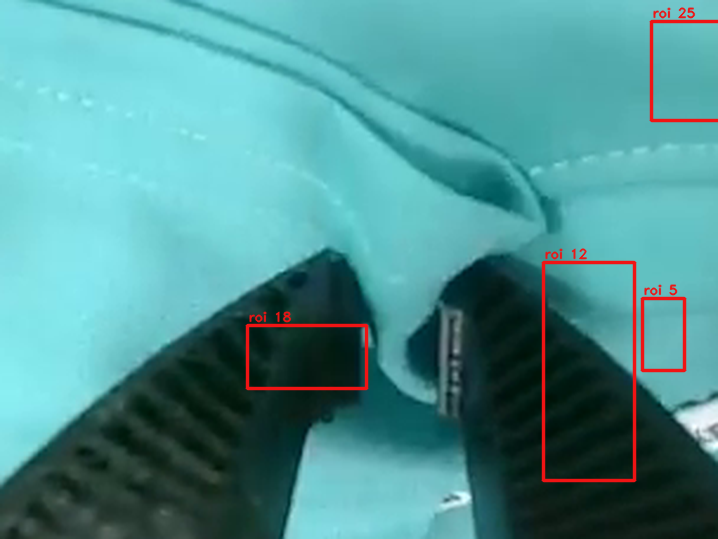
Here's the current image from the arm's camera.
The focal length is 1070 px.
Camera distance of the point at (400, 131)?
11.2cm

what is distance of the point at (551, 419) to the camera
10.3cm

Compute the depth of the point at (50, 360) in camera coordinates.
12.9cm

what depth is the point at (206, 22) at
10.8cm

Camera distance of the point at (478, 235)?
11.5cm

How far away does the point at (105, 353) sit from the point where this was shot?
12.8cm

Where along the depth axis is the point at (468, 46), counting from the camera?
10.7cm

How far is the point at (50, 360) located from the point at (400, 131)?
5.0cm

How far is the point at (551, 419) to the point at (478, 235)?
2.2cm

